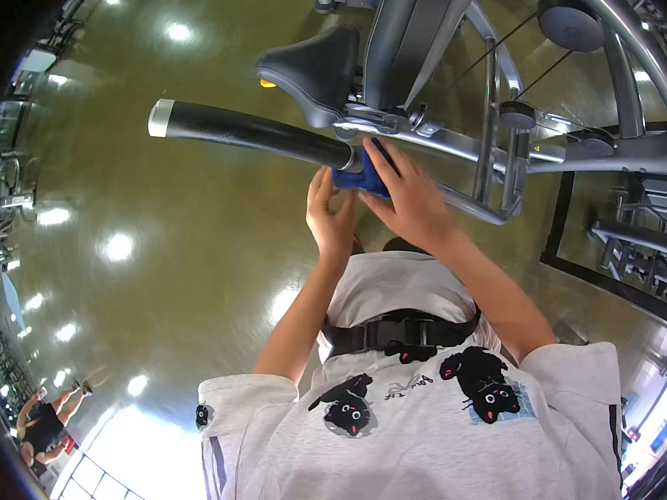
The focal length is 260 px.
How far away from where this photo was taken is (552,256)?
1.114 m

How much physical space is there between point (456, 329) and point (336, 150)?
27.1cm

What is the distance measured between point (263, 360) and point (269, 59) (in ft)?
2.328

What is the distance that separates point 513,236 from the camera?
116.8 centimetres

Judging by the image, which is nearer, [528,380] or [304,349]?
[528,380]

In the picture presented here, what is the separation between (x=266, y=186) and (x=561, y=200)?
1614 mm

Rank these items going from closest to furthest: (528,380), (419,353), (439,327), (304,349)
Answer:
1. (528,380)
2. (419,353)
3. (439,327)
4. (304,349)

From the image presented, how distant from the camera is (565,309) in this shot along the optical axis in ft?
4.126

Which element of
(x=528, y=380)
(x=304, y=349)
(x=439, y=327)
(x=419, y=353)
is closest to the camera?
(x=528, y=380)

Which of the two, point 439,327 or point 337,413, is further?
point 439,327

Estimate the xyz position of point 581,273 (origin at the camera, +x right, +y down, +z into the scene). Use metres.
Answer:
(1.600, 0.124, 1.074)

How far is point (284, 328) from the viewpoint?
0.315 metres

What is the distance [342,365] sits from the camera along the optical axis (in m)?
0.298

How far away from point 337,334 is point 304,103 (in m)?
0.578

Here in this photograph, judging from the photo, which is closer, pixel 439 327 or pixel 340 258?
pixel 439 327

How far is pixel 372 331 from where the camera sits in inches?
11.93

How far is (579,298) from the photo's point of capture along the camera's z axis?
45.37 inches

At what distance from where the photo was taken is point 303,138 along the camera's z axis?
0.887ft

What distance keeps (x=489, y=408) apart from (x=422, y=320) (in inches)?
6.27

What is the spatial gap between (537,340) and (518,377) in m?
0.104

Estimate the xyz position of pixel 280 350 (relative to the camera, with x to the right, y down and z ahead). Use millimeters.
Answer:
(-70, 129, 309)

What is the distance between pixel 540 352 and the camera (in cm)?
20.9

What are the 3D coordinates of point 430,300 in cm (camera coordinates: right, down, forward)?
(12.2, 6.4, 30.5)
